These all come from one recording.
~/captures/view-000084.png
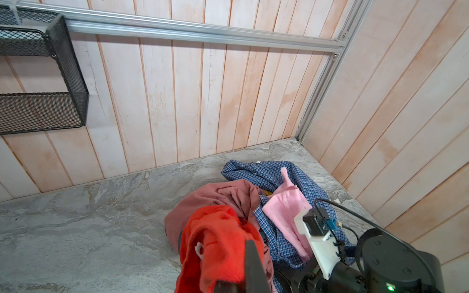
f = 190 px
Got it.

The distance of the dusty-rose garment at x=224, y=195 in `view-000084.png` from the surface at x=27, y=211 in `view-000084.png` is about 46 centimetres.
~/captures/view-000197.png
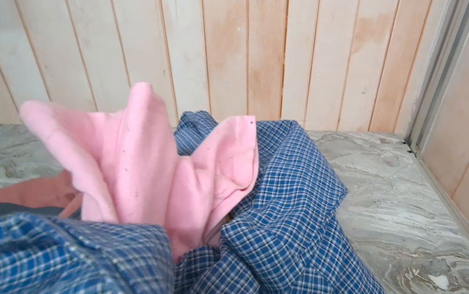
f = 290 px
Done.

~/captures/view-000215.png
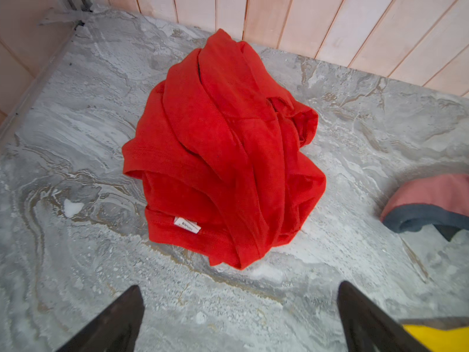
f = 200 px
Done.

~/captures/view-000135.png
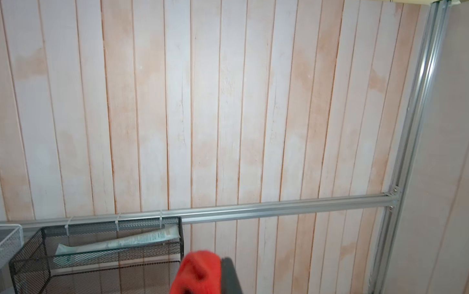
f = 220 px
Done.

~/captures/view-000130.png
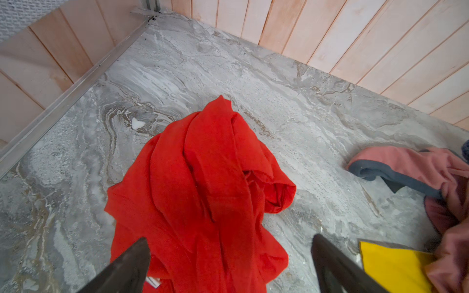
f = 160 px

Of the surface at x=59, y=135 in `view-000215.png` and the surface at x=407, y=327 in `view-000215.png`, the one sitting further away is the surface at x=59, y=135 in `view-000215.png`.
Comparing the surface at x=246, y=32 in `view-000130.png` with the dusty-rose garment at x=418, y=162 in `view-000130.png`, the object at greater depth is the surface at x=246, y=32 in `view-000130.png`.
